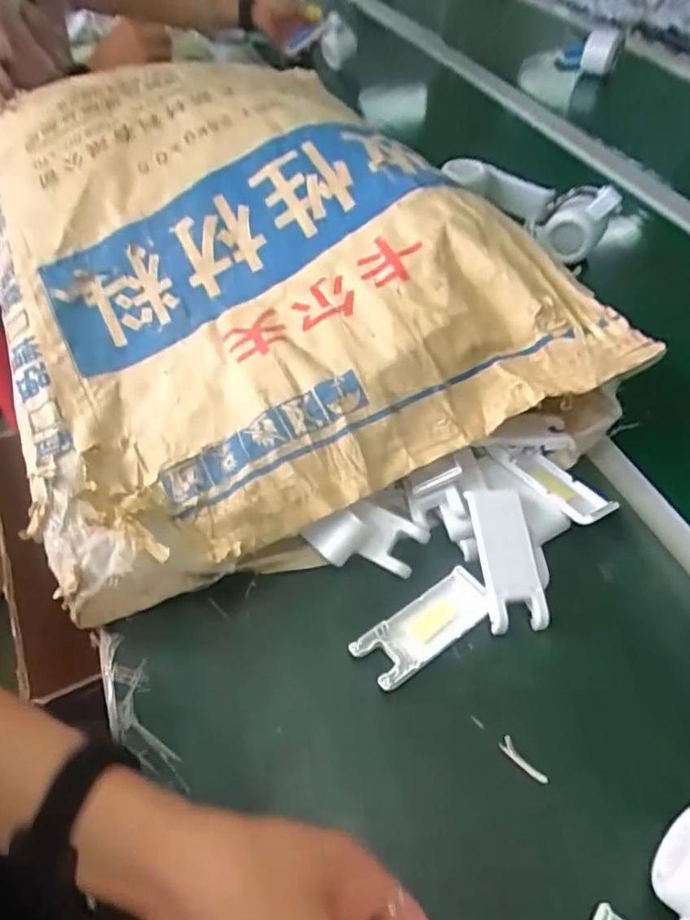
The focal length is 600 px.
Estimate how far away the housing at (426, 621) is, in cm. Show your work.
Opposite edges: (354, 658), (470, 573)
Real span ≈ 9.7 cm
Apparent span = sqrt((470 - 354)^2 + (658 - 573)^2) = 144 px
Depth = focal length * real span / apparent span = 600 * 9.7 / 144 = 40.4 cm
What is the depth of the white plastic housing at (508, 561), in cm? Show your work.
Opposite edges: (507, 489), (534, 631)
Real span ≈ 10.1 cm
Apparent span = sqrt((534 - 507)^2 + (631 - 489)^2) = 145 px
Depth = focal length * real span / apparent span = 600 * 10.1 / 145 = 41.8 cm
